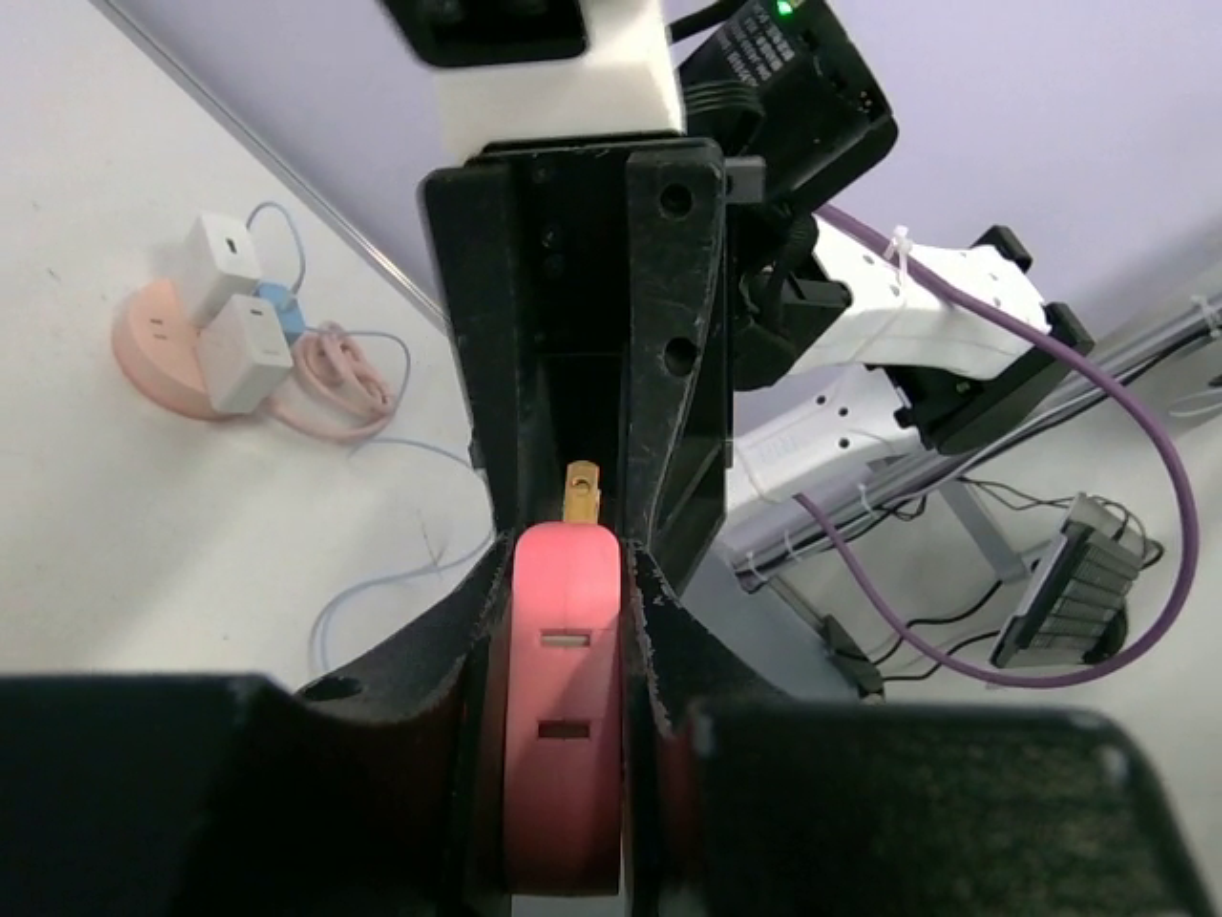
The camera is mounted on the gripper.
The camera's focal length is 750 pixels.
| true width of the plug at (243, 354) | 6.5cm |
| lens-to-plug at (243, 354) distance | 46.4cm |
